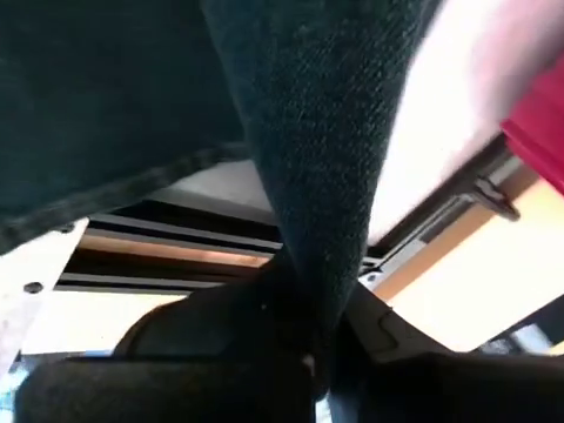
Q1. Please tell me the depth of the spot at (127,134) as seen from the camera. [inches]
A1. about 7.0 inches

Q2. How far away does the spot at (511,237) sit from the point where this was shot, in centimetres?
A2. about 44.2 centimetres

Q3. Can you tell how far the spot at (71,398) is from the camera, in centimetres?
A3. about 3.4 centimetres

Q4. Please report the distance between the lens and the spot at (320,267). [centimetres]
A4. about 7.7 centimetres

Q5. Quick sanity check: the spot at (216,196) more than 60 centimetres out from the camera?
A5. nope

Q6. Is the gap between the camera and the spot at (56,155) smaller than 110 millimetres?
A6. nope

